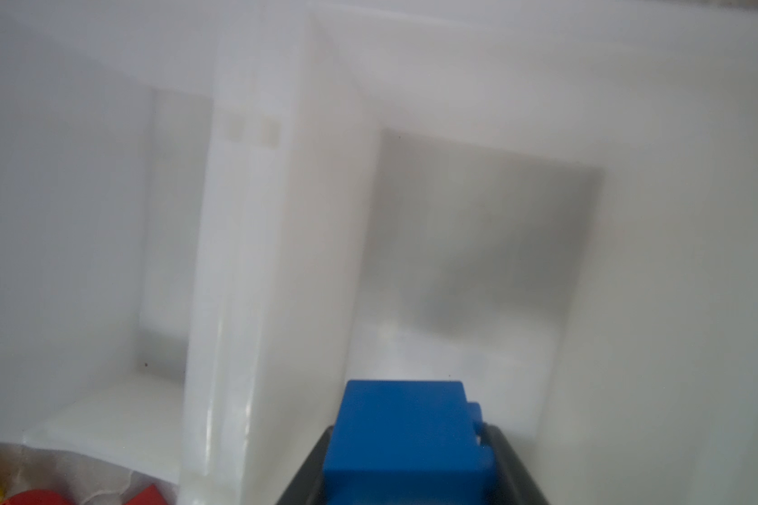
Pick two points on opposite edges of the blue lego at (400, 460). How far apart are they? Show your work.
Actual size ≈ 4.1 cm
Edge pixels: (324, 460), (493, 460)
Size in pixels = 493 - 324 = 169 px
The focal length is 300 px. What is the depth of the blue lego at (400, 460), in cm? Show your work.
Depth = focal length × actual size / size in pixels = 300 × 4.1 / 169 = 7.3 cm
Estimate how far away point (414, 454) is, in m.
0.075
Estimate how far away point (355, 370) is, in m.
0.155
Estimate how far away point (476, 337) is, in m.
0.147
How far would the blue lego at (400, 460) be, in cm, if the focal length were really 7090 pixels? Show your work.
Depth = focal length × actual size / size in pixels = 7090 × 4.1 / 169 = 172.0 cm
